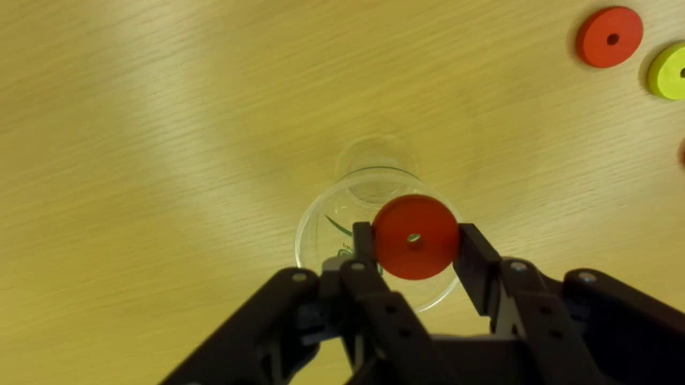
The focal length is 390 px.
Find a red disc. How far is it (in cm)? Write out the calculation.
Location: (423, 257)
Edges: (411, 194), (420, 280)
Apparent size = √((420 − 411)² + (280 − 194)²) = 86 px
Physical size ≈ 3.6 cm
Depth = focal length × physical size / apparent size = 390 × 3.6 / 86 = 16.3 cm
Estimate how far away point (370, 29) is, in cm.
26.4
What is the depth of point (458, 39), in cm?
26.3
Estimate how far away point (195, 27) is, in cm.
27.0
